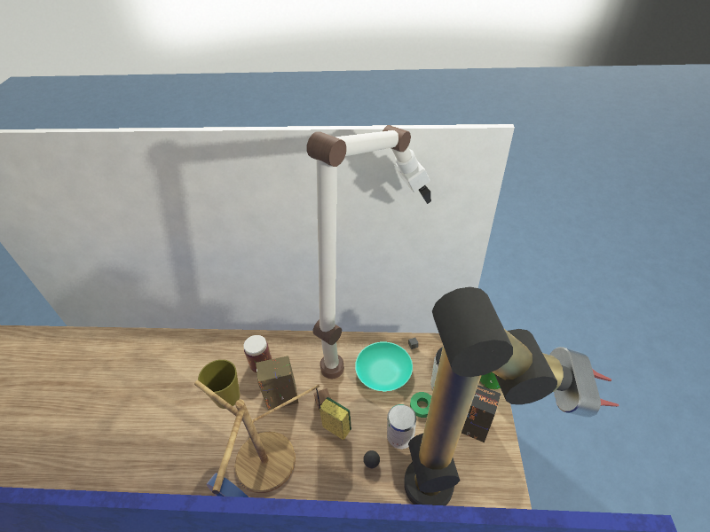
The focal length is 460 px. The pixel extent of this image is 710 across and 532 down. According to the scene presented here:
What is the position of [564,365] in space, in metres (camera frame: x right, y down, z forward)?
(0.401, 0.191, 0.873)

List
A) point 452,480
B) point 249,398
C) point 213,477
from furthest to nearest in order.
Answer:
1. point 249,398
2. point 452,480
3. point 213,477

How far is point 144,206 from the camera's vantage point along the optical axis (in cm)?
158.7

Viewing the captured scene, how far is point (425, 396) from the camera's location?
1.291m

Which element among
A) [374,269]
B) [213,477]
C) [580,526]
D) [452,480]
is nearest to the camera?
[580,526]

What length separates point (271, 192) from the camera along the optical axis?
4.981ft

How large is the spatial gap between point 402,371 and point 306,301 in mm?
668

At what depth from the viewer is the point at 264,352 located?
1.335 metres

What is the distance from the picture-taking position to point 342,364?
1357mm

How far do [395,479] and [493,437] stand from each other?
288 mm

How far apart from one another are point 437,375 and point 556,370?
224mm

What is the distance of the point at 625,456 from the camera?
2.058 metres

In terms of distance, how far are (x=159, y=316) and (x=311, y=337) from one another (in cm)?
91.8

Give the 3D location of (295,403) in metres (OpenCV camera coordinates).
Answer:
(-0.172, 0.396, 1.310)

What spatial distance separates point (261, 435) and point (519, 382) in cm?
75.5

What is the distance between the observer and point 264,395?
1.242m

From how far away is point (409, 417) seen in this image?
1.154 m

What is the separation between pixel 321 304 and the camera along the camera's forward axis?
1.165m

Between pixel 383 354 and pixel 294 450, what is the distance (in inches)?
15.26

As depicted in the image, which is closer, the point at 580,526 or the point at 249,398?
the point at 580,526

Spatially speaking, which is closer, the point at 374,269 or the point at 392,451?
the point at 392,451

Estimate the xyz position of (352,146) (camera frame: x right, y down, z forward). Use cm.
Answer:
(-0.5, -25.0, 95.9)

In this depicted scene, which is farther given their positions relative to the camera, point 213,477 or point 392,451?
point 392,451
